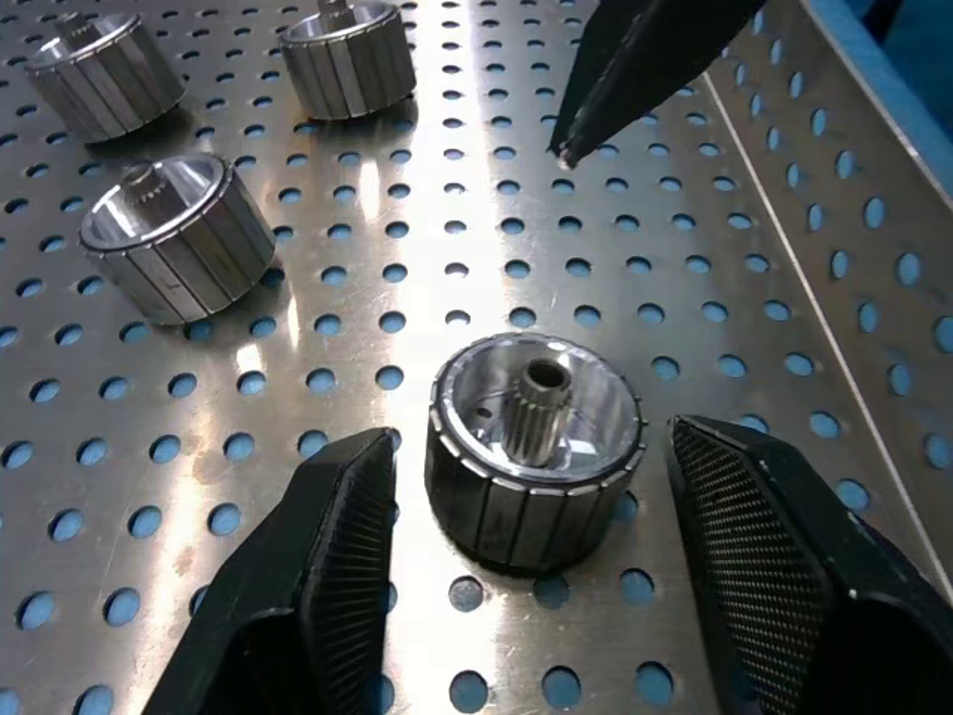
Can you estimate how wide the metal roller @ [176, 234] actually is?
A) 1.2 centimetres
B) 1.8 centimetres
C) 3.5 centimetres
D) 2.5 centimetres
C) 3.5 centimetres
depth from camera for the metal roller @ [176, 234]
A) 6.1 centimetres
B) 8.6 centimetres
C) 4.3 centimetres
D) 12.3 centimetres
D) 12.3 centimetres
